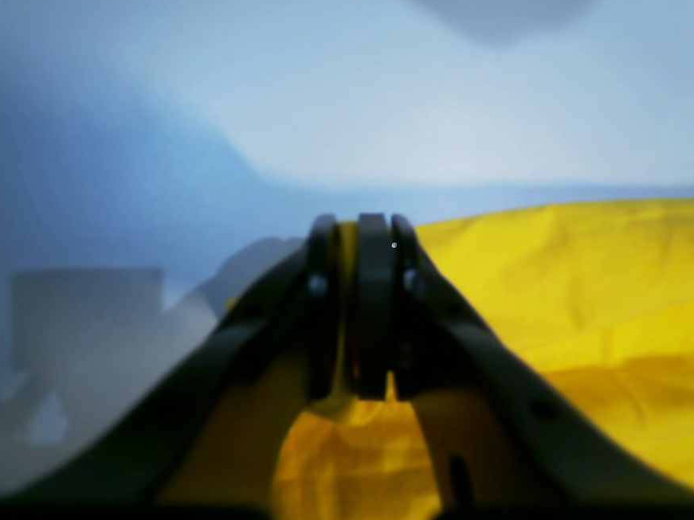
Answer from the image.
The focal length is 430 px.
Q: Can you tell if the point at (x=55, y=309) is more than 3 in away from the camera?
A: Yes.
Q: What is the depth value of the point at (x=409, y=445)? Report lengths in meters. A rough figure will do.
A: 0.14 m.
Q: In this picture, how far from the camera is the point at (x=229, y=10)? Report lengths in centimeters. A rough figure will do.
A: 15 cm.
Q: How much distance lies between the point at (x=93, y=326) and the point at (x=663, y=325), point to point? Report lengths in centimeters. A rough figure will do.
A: 20 cm.
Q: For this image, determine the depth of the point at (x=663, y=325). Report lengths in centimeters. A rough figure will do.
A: 15 cm.
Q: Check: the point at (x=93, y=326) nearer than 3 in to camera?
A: No.
